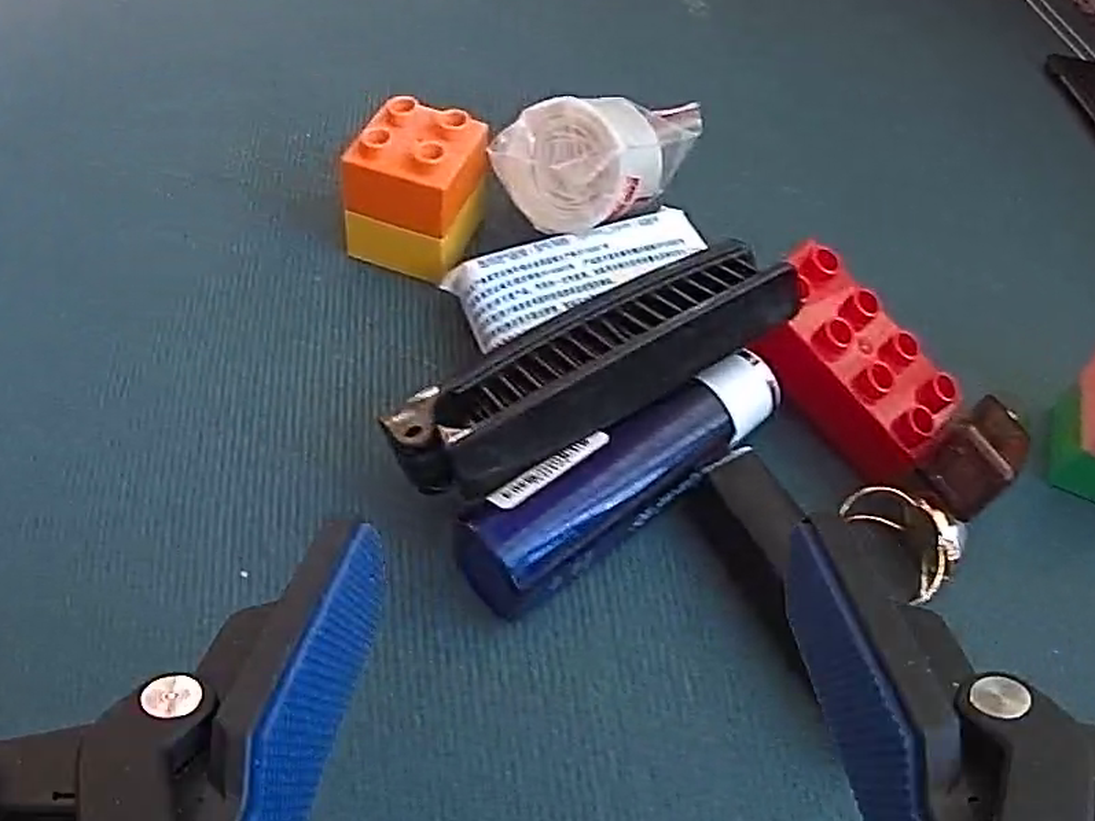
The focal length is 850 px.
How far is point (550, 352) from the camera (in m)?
0.19
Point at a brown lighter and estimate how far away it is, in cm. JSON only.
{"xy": [973, 459], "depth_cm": 18.1}
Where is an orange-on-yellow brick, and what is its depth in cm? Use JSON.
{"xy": [415, 183], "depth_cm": 21.9}
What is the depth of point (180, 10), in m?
0.33
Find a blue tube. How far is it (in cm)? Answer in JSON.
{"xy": [613, 488], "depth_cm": 18.0}
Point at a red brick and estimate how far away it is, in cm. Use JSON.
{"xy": [855, 354], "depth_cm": 21.5}
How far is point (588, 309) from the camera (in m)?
0.20
